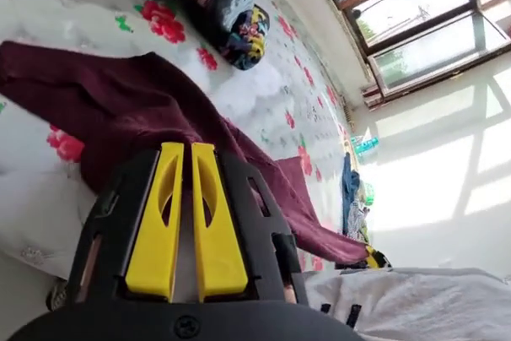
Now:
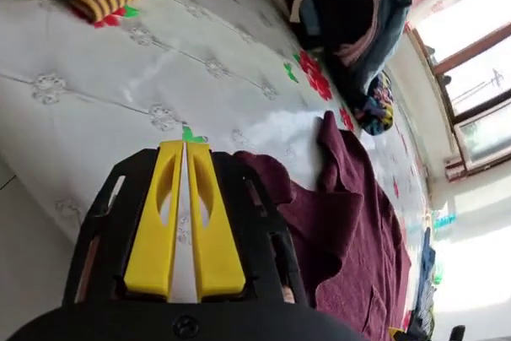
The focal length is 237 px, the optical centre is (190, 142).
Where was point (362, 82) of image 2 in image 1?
[220, 19]
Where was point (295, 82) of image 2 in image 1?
[128, 32]
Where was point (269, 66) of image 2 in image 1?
[92, 23]
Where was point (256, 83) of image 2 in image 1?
[70, 43]
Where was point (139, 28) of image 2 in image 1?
out of view
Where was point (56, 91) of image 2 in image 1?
out of view
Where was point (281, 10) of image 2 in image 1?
out of view
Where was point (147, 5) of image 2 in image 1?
out of view
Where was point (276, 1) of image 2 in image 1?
out of view
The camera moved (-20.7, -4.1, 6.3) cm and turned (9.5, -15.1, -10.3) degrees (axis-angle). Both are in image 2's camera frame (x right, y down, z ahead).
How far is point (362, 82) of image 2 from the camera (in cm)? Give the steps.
Match in image 1: (220, 19)
Lens distortion: too large to triangulate
Depth ~ 61.4 cm
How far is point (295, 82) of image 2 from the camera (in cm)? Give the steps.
Match in image 1: (128, 32)
Lens distortion: too large to triangulate
Depth ~ 51.2 cm
